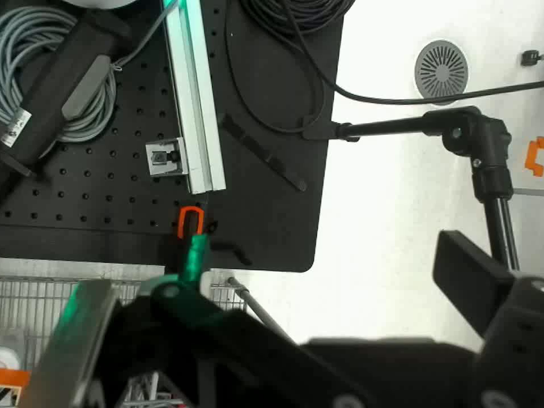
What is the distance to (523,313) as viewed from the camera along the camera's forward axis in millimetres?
99

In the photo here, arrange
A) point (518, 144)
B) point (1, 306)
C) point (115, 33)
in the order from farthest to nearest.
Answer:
point (518, 144) → point (1, 306) → point (115, 33)

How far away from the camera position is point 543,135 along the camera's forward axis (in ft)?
6.094

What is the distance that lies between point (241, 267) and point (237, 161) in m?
0.146

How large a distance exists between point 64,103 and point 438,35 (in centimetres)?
159.1

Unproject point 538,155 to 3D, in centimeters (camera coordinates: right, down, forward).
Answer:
(114.5, -20.9, 185.6)

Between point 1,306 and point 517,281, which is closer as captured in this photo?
point 517,281

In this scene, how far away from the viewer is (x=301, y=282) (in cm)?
149.7

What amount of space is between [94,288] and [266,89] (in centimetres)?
48.1

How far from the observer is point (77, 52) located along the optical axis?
0.428m

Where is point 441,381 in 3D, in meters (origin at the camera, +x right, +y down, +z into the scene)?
(0.034, 0.036, 0.085)

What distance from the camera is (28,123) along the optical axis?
1.382ft

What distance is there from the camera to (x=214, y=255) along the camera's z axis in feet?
1.817

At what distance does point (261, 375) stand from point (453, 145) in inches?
14.09

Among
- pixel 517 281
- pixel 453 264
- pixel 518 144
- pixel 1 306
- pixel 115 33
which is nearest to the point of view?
pixel 517 281

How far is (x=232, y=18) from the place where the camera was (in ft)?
1.745

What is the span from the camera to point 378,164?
1.562 meters

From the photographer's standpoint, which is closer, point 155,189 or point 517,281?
point 517,281

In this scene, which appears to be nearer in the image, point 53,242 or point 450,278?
point 450,278

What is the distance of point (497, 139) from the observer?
359 mm

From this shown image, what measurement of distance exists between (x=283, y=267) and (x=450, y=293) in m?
0.443

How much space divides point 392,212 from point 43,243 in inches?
52.43

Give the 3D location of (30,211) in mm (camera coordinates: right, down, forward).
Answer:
(-281, 9, 471)
